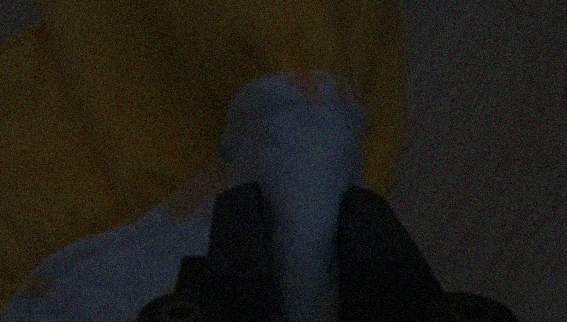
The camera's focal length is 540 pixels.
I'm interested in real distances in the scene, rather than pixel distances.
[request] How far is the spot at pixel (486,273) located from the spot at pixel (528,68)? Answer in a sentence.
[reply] A straight line from the spot at pixel (486,273) to the spot at pixel (528,68) would be 8.4 cm long.
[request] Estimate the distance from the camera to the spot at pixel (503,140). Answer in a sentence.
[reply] The spot at pixel (503,140) is at a depth of 20.0 cm.
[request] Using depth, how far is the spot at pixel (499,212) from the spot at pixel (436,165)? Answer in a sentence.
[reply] The segment joining the spot at pixel (499,212) and the spot at pixel (436,165) has a length of 2.6 cm.
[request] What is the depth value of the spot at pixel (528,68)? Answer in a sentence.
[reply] The estimated depth of the spot at pixel (528,68) from the camera is 21.4 cm.
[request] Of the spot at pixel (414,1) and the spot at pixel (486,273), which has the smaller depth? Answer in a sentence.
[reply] Between the spot at pixel (414,1) and the spot at pixel (486,273), the one closer to the camera is the spot at pixel (486,273).
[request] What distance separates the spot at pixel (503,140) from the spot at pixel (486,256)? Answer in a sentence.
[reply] The Euclidean distance from the spot at pixel (503,140) to the spot at pixel (486,256) measures 4.5 cm.
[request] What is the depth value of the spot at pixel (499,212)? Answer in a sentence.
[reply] The distance from the camera to the spot at pixel (499,212) is 18.9 cm.
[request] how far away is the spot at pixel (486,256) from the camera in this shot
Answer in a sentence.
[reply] Relative to the camera, the spot at pixel (486,256) sits at a depth of 18.2 cm.
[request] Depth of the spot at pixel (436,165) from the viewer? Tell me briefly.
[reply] The depth of the spot at pixel (436,165) is 19.4 cm.
